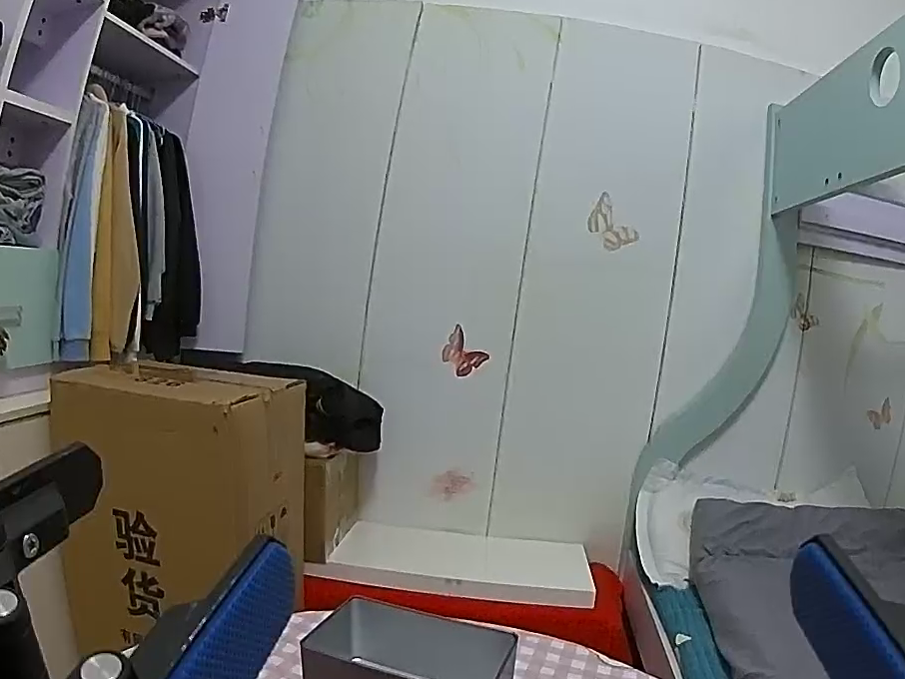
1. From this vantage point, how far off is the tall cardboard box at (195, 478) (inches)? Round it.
approx. 35 inches
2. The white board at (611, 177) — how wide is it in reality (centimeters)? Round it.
approx. 38 centimeters
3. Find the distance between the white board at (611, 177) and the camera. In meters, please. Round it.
approx. 1.55 meters
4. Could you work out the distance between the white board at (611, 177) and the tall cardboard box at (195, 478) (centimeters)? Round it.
approx. 120 centimeters
